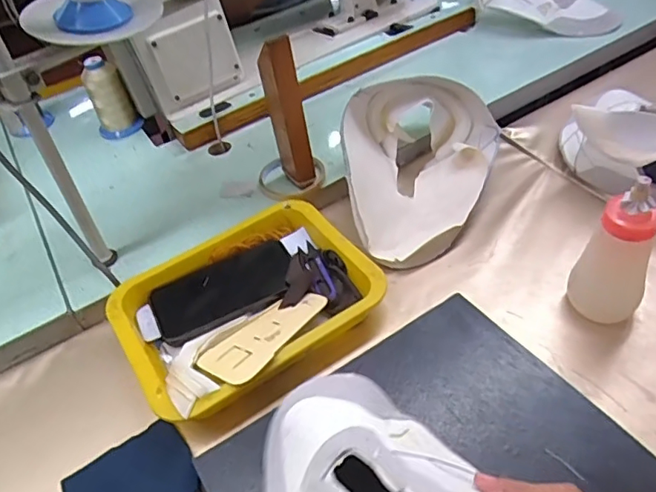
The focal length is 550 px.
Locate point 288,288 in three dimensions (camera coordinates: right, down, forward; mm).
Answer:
(-43, 46, 595)

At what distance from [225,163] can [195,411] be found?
390 millimetres

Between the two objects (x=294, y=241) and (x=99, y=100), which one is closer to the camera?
(x=294, y=241)

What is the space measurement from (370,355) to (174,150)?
0.454 metres

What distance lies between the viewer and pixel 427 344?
52.6 centimetres

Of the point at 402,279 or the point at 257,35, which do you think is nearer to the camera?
the point at 402,279

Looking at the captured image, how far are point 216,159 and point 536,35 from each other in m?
0.547

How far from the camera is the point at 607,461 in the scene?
16.74 inches

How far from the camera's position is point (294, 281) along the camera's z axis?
597 millimetres

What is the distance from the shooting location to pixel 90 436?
520mm

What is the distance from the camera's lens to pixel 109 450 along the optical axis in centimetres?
50.8

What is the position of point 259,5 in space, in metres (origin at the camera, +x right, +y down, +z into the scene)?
(-0.145, -0.509, 1.167)

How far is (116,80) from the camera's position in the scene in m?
0.808

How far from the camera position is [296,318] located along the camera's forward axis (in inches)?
21.76

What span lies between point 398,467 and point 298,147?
403mm

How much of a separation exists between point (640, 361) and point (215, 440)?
1.303 ft

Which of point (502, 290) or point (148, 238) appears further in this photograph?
point (148, 238)

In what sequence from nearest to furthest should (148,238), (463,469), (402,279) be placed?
(463,469)
(402,279)
(148,238)

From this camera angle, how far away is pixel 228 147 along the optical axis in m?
0.795

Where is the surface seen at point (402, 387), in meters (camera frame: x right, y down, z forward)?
(0.067, 0.128, 0.497)

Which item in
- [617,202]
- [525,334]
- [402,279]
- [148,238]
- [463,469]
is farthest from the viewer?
[148,238]

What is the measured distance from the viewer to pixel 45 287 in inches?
24.55

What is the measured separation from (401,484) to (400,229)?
1.138 ft
